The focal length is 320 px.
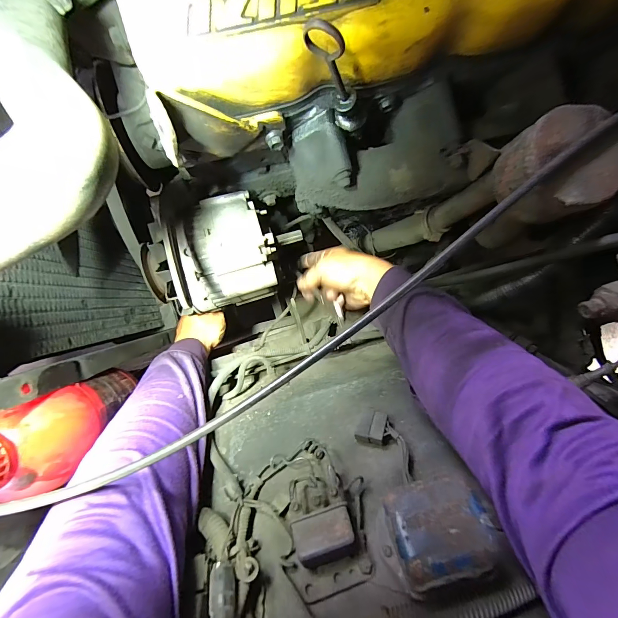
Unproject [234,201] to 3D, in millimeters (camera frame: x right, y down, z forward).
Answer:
(-92, -132, 397)

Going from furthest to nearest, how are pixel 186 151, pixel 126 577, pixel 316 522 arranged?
pixel 186 151
pixel 316 522
pixel 126 577

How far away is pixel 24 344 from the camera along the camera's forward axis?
0.941 ft

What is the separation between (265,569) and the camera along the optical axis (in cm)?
27.0

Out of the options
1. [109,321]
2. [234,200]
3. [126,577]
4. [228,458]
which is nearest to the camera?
[126,577]

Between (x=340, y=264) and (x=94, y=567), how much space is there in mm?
341

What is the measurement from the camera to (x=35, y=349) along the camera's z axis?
297 millimetres

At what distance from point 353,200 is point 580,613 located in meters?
0.344

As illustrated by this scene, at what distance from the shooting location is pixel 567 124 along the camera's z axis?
0.241 meters

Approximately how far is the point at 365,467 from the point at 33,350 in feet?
1.072

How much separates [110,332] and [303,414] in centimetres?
28.3

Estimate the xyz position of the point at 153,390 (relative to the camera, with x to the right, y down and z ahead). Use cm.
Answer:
(-15.9, 8.3, 33.1)

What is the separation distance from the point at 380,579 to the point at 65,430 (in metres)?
0.276

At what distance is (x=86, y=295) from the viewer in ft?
1.323

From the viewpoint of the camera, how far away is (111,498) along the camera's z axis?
8.67 inches

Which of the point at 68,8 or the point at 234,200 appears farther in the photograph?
the point at 234,200

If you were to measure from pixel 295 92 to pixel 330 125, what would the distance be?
44mm

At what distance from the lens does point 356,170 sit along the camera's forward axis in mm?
333

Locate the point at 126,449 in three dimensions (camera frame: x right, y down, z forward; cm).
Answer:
(-14.0, 10.8, 24.9)

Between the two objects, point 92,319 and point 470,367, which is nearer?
point 470,367

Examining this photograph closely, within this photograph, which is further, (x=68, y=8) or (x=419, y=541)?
(x=68, y=8)

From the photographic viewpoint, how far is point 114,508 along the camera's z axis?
0.710 ft

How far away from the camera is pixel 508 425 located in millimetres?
231
